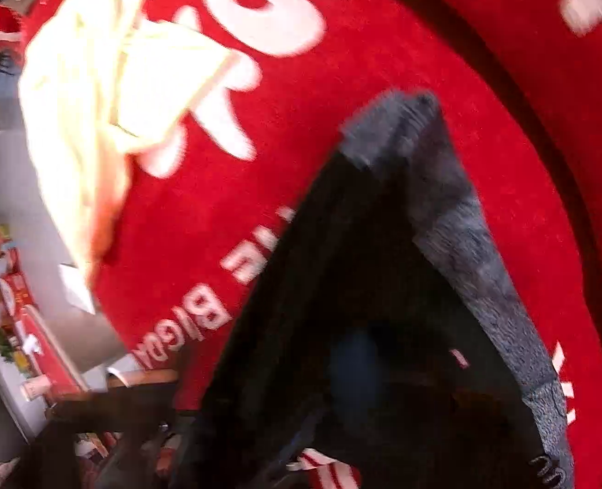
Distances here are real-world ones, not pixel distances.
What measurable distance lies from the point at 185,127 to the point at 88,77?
16.7cm

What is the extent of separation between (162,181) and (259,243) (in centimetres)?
10.1

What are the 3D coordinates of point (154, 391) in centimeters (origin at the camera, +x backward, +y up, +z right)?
(-11.3, -7.3, -7.1)

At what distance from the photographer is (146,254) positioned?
0.759 ft

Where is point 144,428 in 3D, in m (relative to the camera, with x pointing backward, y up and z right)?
(-0.104, -0.092, -0.076)

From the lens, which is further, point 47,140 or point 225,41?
point 47,140

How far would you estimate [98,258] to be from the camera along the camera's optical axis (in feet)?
0.836

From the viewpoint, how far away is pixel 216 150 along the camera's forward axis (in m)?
0.194

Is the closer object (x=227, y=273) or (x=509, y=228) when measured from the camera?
(x=509, y=228)

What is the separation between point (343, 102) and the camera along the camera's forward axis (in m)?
0.167

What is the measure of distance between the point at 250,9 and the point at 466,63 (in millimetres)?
168

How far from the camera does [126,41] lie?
0.193 metres

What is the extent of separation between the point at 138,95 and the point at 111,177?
81 millimetres

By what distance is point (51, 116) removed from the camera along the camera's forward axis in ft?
0.767

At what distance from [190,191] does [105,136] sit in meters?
0.116

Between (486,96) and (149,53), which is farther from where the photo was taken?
(149,53)

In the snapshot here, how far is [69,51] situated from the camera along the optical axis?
8.10 inches

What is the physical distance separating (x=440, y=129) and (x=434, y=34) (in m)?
0.074

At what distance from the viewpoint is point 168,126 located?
19.9 centimetres

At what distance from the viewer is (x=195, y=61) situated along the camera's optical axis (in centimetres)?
18.5

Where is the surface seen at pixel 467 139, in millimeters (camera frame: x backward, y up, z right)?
(-150, 66, 108)
